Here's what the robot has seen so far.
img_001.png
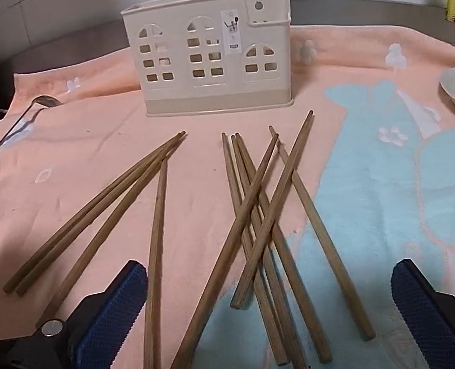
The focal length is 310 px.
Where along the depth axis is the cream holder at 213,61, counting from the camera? 0.332 meters
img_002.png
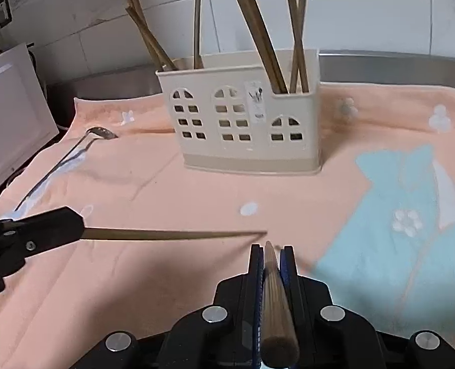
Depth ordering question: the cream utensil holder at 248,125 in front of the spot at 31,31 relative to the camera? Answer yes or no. yes
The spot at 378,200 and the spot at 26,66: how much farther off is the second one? 0.232 meters
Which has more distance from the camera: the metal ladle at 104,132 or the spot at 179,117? the metal ladle at 104,132
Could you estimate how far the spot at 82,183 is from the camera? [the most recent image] 0.447 meters
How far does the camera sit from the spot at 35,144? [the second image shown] 0.608 meters
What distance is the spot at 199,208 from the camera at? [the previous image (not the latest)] 0.252 meters
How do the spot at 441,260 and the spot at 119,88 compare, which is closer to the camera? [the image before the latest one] the spot at 441,260
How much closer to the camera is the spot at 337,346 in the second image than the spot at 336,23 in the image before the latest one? 0.327 meters
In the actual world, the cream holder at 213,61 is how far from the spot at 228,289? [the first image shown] 0.250 meters
